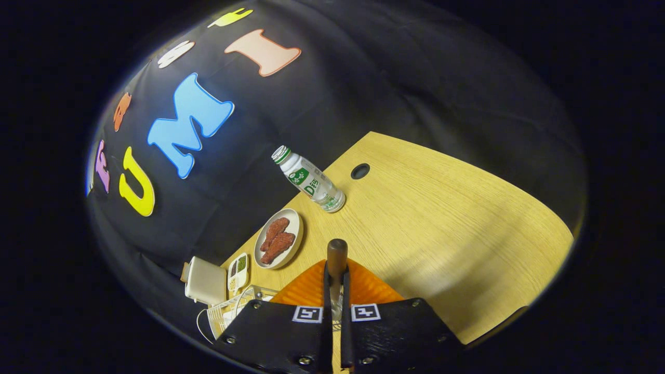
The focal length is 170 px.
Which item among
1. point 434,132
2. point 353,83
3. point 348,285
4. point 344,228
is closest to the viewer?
point 348,285

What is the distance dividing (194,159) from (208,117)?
0.17m

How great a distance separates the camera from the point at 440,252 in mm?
180

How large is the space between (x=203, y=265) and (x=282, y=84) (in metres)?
0.79

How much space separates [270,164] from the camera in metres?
0.52

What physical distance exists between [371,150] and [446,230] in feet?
1.08

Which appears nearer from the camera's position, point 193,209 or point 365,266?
point 365,266

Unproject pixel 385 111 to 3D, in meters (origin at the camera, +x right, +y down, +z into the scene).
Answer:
(0.180, -0.352, 0.552)

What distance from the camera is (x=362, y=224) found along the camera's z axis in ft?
1.00

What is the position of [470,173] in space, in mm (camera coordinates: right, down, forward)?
(220, -38, 216)

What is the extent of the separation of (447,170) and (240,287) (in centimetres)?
64.4

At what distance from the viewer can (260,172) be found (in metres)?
0.52

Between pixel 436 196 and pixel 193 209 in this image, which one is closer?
pixel 436 196

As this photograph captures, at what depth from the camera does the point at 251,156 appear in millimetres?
489

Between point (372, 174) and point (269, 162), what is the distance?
33.8 centimetres

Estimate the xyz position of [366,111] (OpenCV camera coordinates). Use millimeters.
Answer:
(103, -335, 533)

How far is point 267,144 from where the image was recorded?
0.49 m

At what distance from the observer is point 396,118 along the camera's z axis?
0.57 m

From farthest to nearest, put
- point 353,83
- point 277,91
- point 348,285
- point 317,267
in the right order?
point 353,83 > point 277,91 > point 317,267 > point 348,285

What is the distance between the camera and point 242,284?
39.2 cm

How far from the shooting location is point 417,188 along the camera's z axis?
0.27 metres

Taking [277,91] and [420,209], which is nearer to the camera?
[420,209]

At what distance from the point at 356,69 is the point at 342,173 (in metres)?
0.44
